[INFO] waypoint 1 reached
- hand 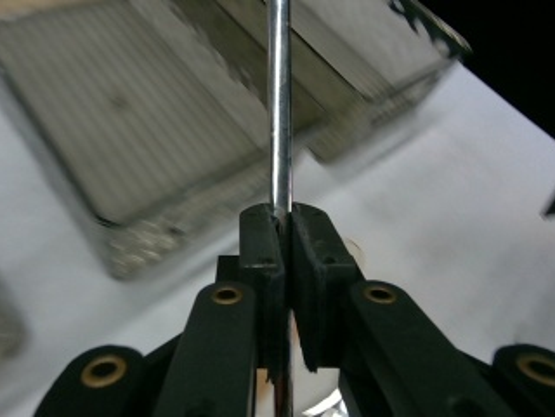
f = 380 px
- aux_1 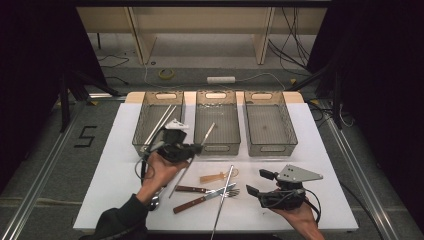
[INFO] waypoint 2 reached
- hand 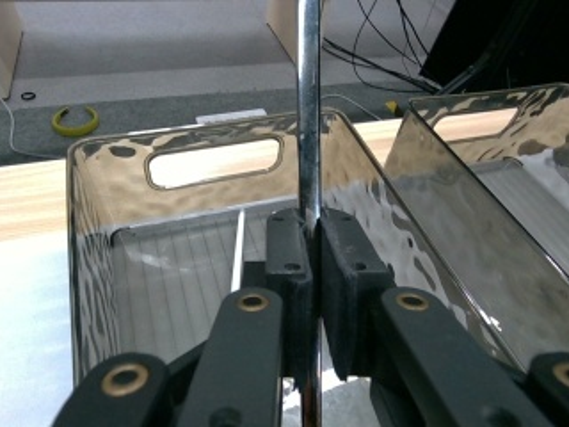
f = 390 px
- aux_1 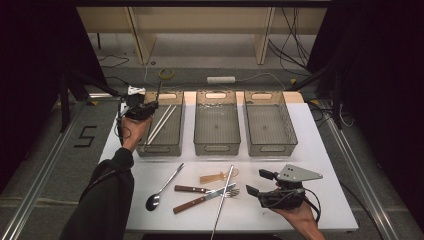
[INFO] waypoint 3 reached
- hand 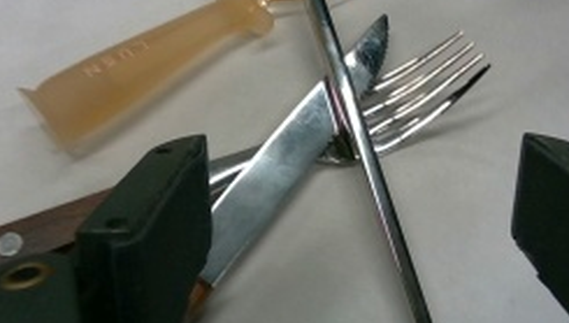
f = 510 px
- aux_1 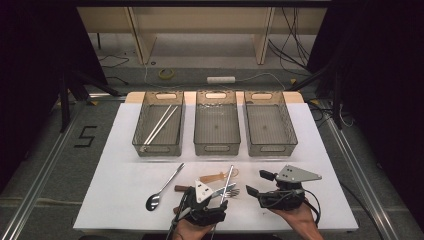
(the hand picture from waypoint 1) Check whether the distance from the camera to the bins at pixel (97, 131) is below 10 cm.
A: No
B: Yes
A

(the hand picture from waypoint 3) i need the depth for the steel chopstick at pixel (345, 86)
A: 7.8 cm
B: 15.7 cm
B

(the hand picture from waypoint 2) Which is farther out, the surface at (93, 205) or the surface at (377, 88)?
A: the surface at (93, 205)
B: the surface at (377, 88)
B

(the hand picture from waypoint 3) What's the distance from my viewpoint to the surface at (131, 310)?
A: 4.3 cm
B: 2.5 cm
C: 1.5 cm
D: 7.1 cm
D

